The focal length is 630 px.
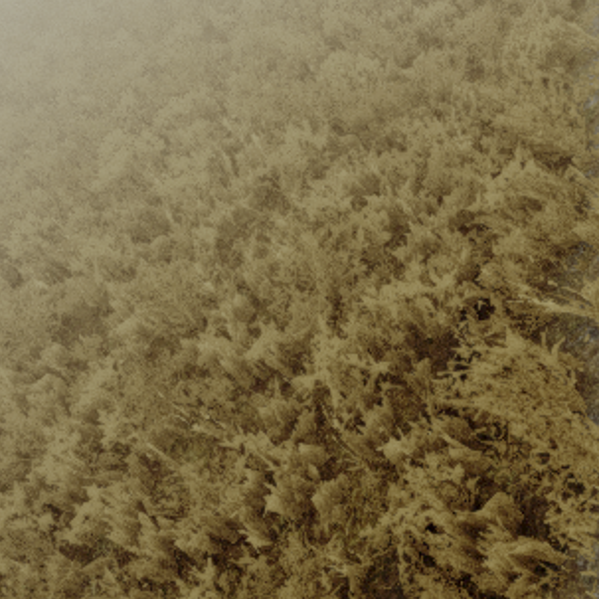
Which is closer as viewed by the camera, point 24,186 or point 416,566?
point 416,566

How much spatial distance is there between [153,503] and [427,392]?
213 centimetres

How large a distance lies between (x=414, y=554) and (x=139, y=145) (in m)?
5.29

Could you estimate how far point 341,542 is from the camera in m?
4.20

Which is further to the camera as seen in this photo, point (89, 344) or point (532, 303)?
point (89, 344)

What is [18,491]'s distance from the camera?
497 centimetres

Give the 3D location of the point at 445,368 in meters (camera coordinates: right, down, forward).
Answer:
(1.06, 0.47, 4.59)

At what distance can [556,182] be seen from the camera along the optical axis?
4574 mm

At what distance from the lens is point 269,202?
656 centimetres

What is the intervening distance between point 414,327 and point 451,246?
70cm

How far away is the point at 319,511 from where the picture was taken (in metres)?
4.20

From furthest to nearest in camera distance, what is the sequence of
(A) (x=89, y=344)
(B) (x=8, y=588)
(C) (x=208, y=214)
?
(C) (x=208, y=214)
(A) (x=89, y=344)
(B) (x=8, y=588)

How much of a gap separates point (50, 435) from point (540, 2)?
20.3 ft

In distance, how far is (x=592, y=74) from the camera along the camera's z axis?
5.22 metres

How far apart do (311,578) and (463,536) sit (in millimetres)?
959

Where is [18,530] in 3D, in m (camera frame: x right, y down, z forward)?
(-2.13, 1.72, 5.22)

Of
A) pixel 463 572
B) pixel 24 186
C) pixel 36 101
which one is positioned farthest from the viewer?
pixel 36 101

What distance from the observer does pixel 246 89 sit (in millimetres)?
7411

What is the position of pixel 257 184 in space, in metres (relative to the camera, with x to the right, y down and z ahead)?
(-0.41, -1.19, 6.31)

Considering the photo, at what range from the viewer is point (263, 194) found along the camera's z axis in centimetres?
666

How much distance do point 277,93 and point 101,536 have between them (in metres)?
4.65

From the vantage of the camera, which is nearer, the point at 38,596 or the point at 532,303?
the point at 532,303

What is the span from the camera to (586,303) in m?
4.06
